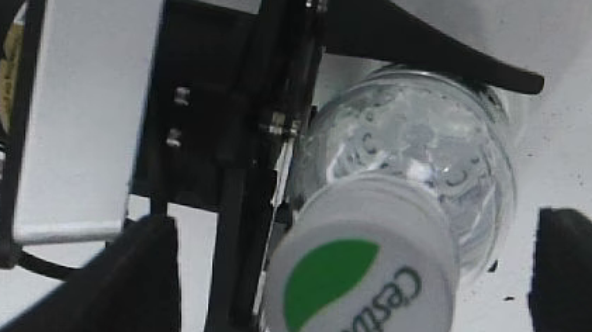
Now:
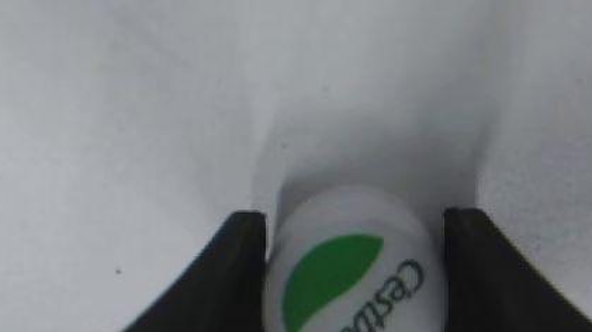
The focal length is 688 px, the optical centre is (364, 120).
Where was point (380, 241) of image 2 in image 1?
moved
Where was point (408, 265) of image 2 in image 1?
moved
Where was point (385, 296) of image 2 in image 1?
moved
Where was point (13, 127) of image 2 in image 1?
out of view
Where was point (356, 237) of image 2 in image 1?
moved
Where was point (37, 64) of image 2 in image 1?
out of view
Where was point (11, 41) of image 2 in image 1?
out of view
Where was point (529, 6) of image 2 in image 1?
out of view
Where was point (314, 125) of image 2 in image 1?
out of view
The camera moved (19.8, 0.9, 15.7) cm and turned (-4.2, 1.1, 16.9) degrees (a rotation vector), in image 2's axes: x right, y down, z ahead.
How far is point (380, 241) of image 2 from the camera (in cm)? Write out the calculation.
Match in image 1: it moved, so can't triangulate
Depth ≈ 10.4 cm
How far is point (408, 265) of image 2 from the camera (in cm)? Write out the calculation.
Match in image 1: it moved, so can't triangulate
Depth ≈ 10.4 cm
